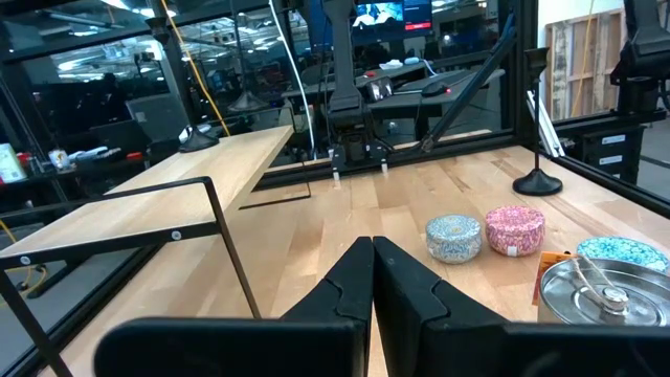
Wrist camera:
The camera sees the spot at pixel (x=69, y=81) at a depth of 279.1 cm.
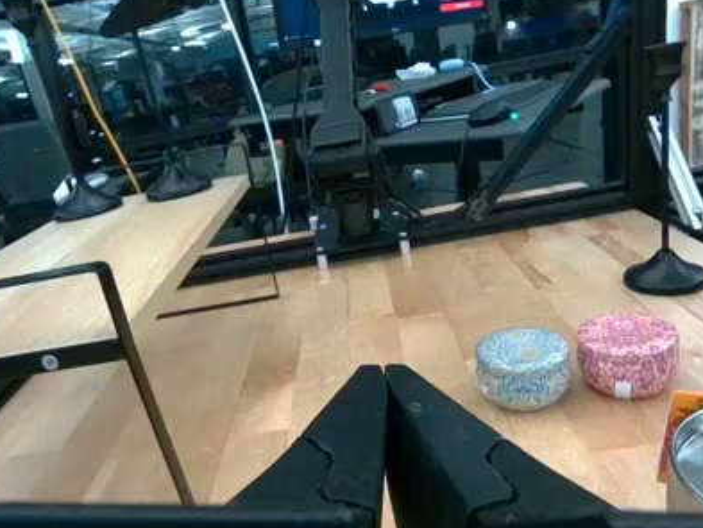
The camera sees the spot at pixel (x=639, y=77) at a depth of 72.9 cm.
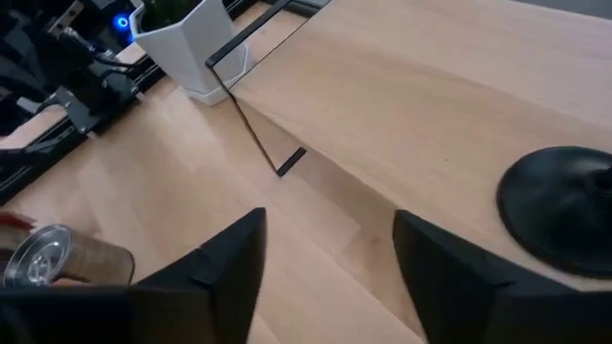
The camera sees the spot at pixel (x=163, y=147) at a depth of 48.5 cm.
